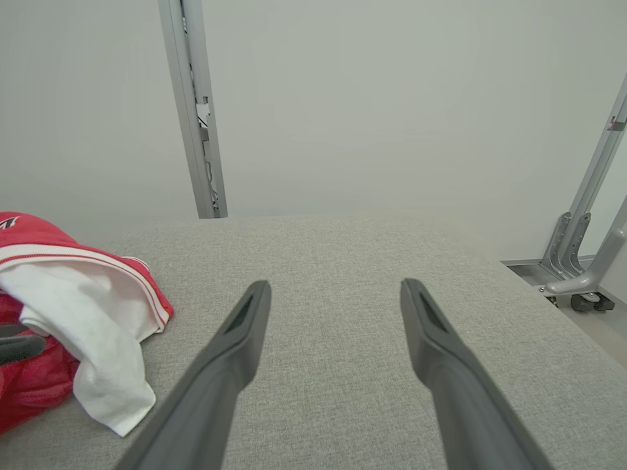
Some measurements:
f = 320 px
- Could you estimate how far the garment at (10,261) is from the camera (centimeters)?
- approx. 18.6 centimeters
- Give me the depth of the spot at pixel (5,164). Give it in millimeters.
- approx. 683 millimeters
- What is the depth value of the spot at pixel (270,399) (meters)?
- approx. 0.210 meters
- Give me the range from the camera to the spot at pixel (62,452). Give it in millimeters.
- approx. 177 millimeters
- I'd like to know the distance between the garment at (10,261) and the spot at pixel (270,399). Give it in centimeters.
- approx. 17.4 centimeters
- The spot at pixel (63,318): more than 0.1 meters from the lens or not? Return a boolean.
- true
